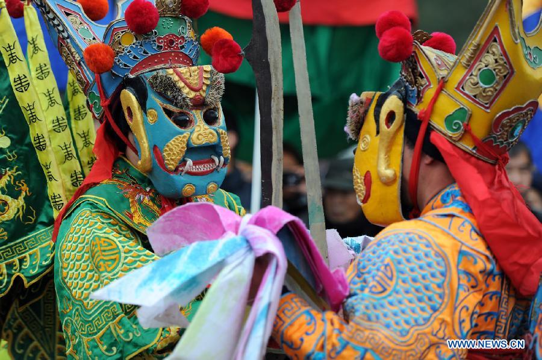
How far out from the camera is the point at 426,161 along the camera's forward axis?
4.97 meters

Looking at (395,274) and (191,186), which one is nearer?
(395,274)

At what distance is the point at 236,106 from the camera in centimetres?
1478

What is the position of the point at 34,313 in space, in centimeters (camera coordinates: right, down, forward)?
(-120, 68, 736)

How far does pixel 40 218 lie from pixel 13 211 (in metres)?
0.25

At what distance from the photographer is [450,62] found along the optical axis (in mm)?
5082

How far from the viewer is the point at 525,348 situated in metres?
4.73

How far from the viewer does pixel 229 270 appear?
4219 mm

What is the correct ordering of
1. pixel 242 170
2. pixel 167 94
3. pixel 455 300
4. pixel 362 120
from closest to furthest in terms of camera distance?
pixel 455 300 → pixel 362 120 → pixel 167 94 → pixel 242 170

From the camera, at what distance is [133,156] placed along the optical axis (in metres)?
6.92

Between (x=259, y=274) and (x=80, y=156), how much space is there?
3.58 metres

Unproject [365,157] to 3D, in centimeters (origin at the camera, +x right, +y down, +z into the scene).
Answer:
(34, -8, 518)

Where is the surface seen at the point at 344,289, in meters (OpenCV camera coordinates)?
(0.22, 0.34, 4.44)

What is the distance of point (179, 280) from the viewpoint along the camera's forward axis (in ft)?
13.9

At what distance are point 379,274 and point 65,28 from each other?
10.5 ft

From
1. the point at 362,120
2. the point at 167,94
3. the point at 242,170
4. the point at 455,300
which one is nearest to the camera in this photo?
the point at 455,300

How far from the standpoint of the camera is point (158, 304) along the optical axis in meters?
4.19

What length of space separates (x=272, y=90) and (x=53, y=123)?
2.40m

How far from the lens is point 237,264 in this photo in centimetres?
426

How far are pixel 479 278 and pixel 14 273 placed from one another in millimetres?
3119

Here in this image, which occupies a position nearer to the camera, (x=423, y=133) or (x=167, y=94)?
(x=423, y=133)

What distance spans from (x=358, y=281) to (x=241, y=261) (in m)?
0.42
